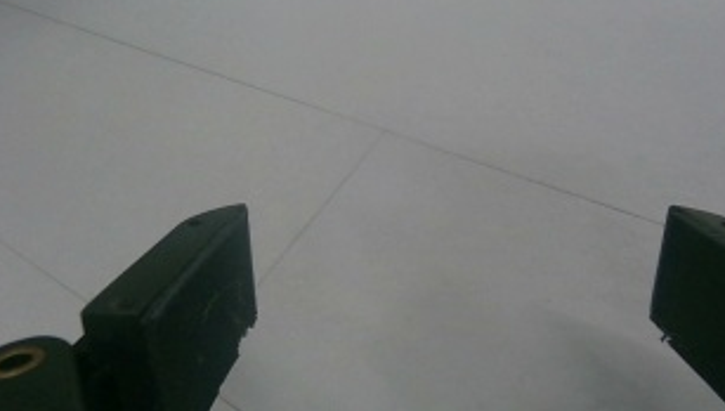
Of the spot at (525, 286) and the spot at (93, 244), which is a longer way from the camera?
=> the spot at (93, 244)
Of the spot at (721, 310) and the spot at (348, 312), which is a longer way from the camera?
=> the spot at (348, 312)
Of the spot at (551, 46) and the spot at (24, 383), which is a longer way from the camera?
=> the spot at (551, 46)
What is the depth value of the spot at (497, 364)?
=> approximately 11.7 cm
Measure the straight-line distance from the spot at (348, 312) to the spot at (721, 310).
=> approximately 8.4 cm
